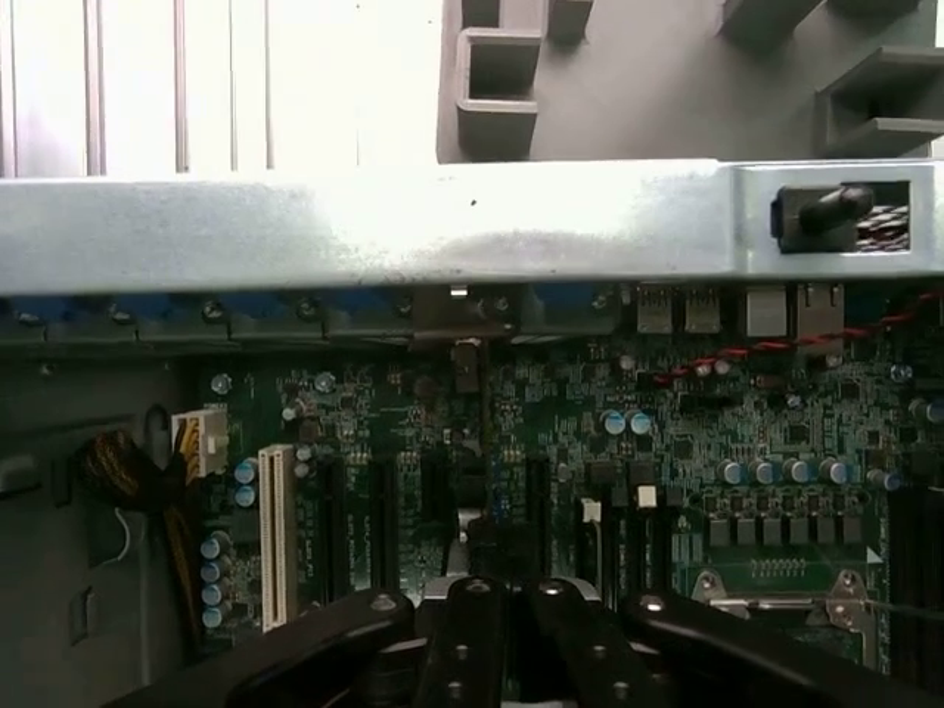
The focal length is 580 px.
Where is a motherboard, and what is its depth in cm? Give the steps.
Position in the image: (657, 456)
Endpoints: (205, 479), (910, 479)
Size in pixels = 910 - 205 = 705 px
Actual size ≈ 28.0 cm
Distance from the camera = focal length · actual size / size in pixels = 580 · 28.0 / 705 = 23.0 cm
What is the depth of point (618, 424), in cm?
22.1
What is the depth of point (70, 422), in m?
0.170
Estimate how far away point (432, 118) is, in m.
0.249
